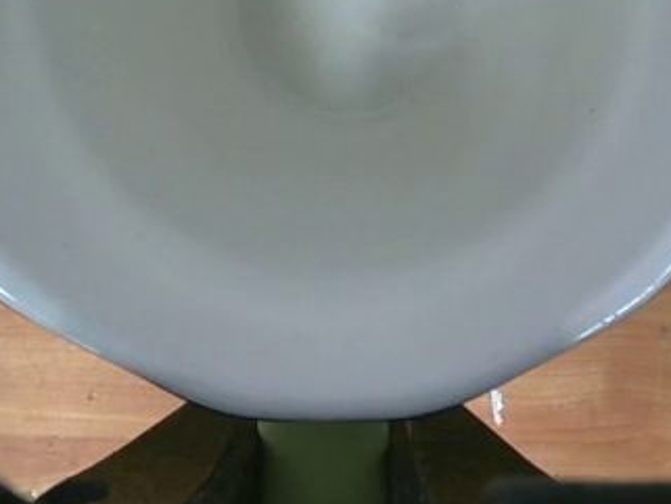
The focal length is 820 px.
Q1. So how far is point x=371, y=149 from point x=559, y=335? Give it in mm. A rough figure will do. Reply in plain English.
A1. Straight-line distance, point x=371, y=149 to point x=559, y=335: 39 millimetres.

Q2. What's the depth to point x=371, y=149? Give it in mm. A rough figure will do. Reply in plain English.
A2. Point x=371, y=149 is at a depth of 109 millimetres.

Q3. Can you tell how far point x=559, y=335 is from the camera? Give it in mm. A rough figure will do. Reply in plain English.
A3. Point x=559, y=335 is at a depth of 82 millimetres.

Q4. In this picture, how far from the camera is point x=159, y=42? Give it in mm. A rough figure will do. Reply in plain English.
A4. Point x=159, y=42 lies at roughly 100 millimetres from the camera.

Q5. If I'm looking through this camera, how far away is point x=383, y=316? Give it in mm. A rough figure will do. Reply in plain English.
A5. The picture puts point x=383, y=316 at a depth of 90 millimetres.

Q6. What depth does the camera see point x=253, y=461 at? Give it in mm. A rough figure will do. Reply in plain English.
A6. The distance between the lens and point x=253, y=461 is 88 millimetres.

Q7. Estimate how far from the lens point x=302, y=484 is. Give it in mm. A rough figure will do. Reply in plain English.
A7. The camera sees point x=302, y=484 at a depth of 95 millimetres.

